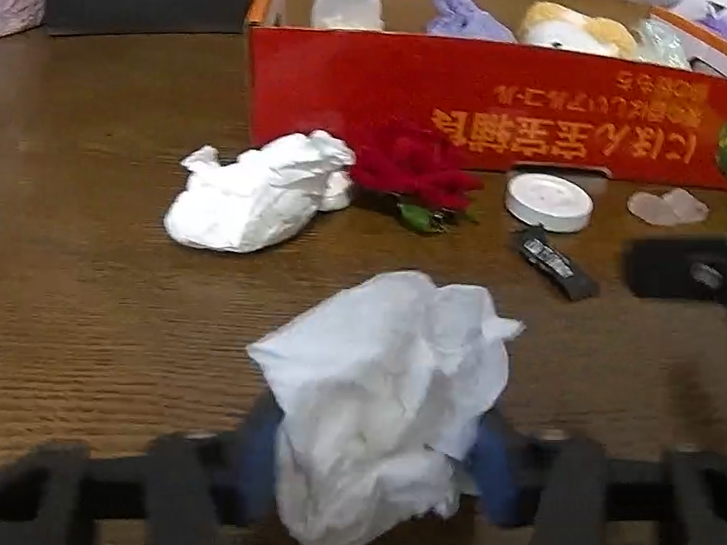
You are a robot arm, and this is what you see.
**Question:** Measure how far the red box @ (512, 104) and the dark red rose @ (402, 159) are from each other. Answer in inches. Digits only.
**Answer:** 2.8

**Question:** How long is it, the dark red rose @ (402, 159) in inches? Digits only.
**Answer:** 2.2

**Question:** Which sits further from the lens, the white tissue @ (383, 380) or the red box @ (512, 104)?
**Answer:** red box

